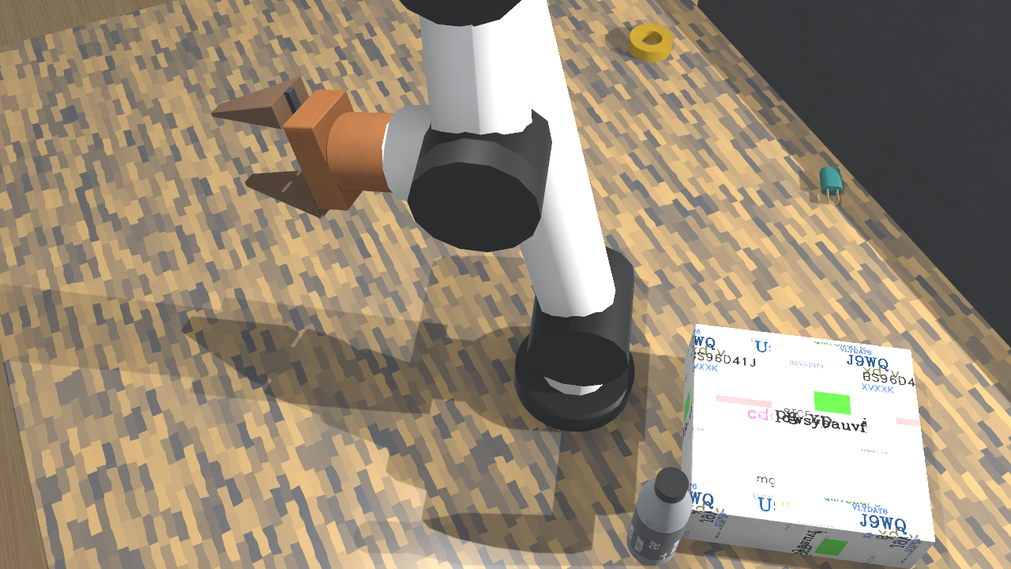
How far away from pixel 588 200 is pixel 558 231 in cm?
3.9

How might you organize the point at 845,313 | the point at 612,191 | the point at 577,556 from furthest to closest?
the point at 612,191, the point at 845,313, the point at 577,556

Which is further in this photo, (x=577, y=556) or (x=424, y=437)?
(x=424, y=437)

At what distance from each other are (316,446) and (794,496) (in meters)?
0.499

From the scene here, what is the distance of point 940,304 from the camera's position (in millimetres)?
1206

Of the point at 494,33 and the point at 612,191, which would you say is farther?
the point at 612,191

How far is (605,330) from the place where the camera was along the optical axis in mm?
962

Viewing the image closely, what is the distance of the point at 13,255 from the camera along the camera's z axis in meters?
1.224

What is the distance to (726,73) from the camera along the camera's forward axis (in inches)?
56.95

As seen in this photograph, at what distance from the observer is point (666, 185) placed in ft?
4.310

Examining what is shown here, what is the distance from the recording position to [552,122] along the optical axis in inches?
30.73

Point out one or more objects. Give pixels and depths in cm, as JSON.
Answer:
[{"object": "bottle", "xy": [659, 518], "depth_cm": 92.4}]

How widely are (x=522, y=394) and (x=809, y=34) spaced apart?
40.30 inches

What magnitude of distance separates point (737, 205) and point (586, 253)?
460 mm

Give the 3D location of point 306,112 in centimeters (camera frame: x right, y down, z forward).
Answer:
(-16.3, -14.0, 81.4)

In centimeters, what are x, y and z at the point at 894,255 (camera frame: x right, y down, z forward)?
(48.7, -3.6, 125.0)

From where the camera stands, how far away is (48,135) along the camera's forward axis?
134.6 cm

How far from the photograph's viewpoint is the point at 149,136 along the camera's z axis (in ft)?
4.426
